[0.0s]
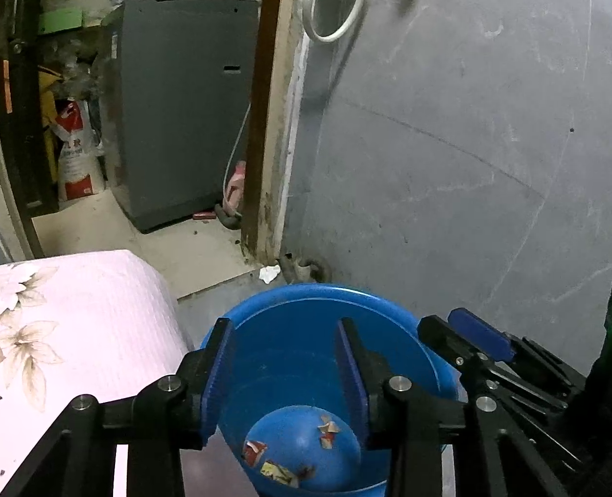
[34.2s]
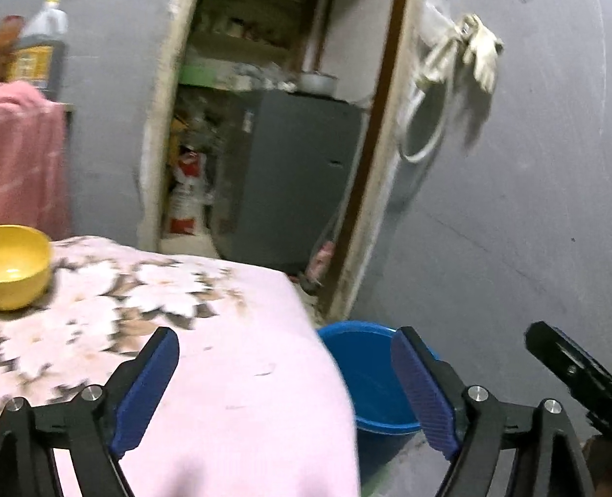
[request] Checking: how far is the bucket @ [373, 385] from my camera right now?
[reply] 591 mm
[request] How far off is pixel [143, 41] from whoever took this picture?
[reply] 513 mm
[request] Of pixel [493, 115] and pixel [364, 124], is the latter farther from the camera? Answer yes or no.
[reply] Yes
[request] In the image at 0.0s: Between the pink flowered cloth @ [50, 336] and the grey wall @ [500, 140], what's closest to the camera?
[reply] The pink flowered cloth
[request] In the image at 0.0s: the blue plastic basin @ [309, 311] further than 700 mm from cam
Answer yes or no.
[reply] No
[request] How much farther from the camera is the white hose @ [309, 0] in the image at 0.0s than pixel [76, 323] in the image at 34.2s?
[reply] 171 mm
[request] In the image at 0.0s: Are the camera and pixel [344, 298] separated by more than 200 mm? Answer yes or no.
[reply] Yes
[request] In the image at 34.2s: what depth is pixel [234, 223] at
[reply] 1269 mm
